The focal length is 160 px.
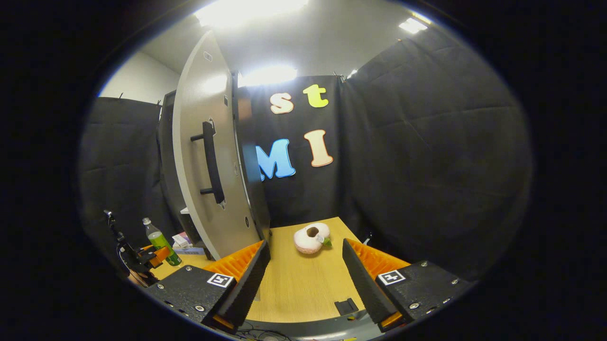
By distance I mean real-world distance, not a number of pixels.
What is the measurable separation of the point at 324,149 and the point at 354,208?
535 millimetres

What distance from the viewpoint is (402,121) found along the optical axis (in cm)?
58.8

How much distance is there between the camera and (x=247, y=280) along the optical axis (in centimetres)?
7.5

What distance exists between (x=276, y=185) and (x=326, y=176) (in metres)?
0.354

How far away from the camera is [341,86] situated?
3.368ft

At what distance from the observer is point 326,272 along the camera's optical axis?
505 mm

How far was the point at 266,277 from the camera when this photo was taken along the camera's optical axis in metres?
0.507

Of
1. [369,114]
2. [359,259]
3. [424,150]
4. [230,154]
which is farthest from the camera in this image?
[369,114]

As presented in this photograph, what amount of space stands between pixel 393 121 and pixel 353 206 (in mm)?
714

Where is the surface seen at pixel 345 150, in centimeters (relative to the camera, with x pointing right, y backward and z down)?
(29.1, -103.1, -19.0)

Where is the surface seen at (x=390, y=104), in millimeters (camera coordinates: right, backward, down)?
(455, -627, -414)

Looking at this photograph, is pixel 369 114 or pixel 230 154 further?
pixel 369 114

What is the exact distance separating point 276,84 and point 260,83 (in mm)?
138

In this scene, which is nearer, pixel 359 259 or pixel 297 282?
pixel 359 259

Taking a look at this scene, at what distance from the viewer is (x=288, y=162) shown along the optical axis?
101.8 cm

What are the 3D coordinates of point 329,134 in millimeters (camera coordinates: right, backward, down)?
(175, -1035, -321)

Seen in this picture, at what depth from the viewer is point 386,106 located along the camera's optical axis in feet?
2.163

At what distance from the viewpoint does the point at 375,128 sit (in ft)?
2.568

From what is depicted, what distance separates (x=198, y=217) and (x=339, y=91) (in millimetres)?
1286

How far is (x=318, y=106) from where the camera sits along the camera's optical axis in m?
1.035

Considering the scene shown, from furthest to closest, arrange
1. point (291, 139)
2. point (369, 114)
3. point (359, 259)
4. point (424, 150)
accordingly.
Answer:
1. point (291, 139)
2. point (369, 114)
3. point (424, 150)
4. point (359, 259)

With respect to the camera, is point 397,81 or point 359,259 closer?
point 359,259

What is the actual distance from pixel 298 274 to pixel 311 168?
0.746 m
